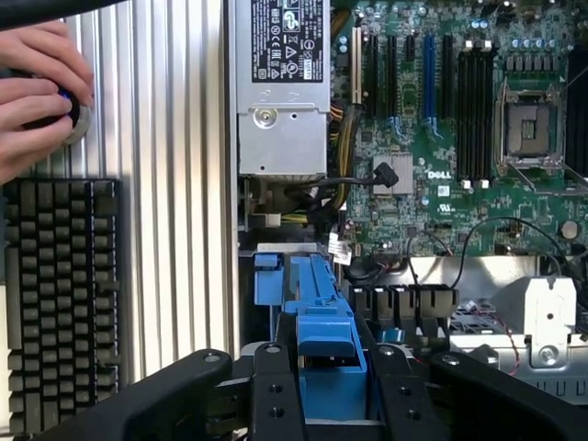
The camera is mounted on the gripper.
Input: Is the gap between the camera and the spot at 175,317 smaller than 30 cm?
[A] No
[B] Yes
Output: [A] No
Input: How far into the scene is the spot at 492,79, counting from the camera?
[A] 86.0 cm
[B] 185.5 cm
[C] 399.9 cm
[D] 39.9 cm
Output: [D] 39.9 cm
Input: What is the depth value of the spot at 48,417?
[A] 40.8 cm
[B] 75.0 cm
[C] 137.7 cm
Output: [A] 40.8 cm
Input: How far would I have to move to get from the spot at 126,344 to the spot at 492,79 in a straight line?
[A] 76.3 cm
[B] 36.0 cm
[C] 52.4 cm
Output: [C] 52.4 cm
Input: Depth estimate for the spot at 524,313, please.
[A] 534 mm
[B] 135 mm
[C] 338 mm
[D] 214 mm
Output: [C] 338 mm
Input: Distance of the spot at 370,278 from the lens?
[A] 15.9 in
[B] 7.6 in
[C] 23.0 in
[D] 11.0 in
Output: [A] 15.9 in
